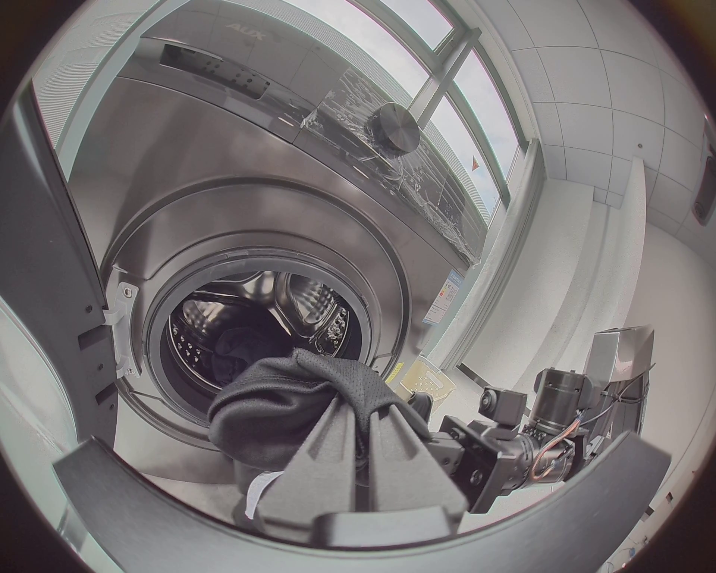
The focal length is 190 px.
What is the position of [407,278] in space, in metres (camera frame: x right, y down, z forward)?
(0.074, -0.011, 0.281)

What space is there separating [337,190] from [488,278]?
1913 millimetres

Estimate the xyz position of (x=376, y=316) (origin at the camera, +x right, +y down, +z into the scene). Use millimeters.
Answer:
(30, 46, 292)

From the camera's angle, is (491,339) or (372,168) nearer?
(372,168)

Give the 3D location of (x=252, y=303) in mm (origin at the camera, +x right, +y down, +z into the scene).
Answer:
(-272, 45, 466)

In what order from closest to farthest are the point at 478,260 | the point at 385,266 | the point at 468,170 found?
1. the point at 385,266
2. the point at 478,260
3. the point at 468,170

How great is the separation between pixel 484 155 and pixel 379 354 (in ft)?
6.333

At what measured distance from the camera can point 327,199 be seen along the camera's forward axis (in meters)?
0.185

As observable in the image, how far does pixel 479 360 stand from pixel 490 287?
92.1cm

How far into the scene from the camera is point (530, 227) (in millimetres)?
1816

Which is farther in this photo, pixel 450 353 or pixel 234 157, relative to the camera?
pixel 450 353

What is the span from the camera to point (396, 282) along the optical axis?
0.278 m

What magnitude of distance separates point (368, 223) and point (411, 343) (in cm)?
24.7

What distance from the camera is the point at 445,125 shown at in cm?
104.9

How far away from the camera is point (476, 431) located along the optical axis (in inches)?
4.72

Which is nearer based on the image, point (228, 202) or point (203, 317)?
point (228, 202)

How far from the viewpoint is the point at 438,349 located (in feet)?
5.866

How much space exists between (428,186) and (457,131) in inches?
59.92

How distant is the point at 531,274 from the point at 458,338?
1.178 m

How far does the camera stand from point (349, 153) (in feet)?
0.551

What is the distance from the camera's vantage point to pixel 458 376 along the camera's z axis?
1929mm

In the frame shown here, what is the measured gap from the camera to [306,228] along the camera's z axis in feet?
0.638

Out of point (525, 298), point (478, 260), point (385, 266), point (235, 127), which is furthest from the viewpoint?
point (525, 298)
